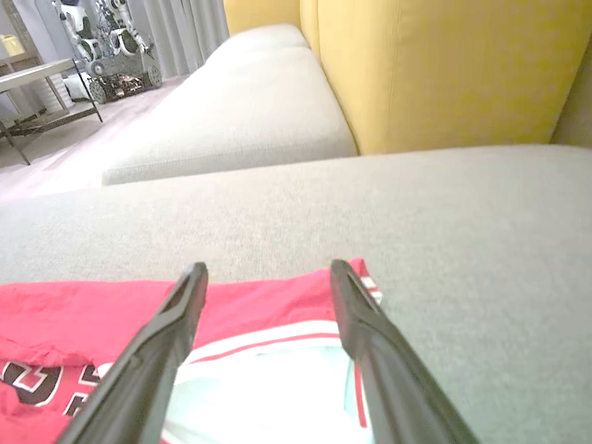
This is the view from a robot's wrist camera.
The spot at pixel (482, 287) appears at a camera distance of 0.229 m.
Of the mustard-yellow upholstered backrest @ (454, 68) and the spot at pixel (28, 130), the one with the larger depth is the spot at pixel (28, 130).
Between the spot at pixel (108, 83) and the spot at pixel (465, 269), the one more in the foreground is the spot at pixel (465, 269).
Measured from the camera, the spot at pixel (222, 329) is 0.196 m away.
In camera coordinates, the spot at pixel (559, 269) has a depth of 0.239 m.
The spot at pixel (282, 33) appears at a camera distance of 2.043 m.
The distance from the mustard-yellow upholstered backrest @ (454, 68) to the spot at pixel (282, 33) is 1.872 m.
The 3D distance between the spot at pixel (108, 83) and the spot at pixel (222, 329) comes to 3.538 m.
